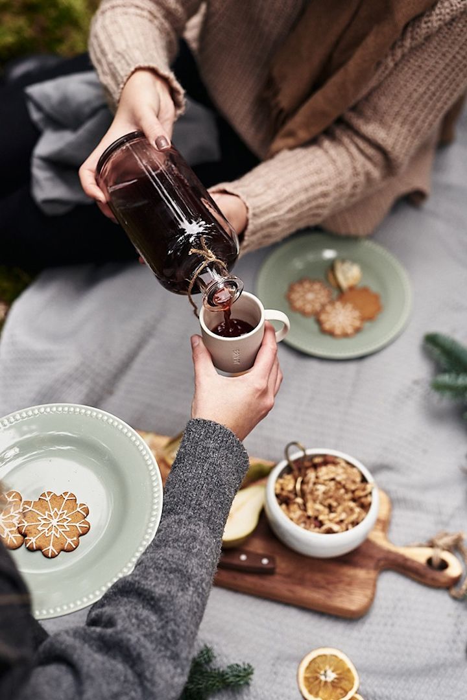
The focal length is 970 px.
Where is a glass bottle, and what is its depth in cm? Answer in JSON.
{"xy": [170, 220], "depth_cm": 96.9}
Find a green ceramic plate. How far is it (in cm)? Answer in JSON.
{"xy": [315, 268], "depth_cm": 144.6}
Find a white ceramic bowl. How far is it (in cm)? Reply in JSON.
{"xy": [318, 538], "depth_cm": 109.5}
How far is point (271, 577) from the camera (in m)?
1.145
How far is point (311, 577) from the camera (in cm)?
114.3
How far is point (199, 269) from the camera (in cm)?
94.7
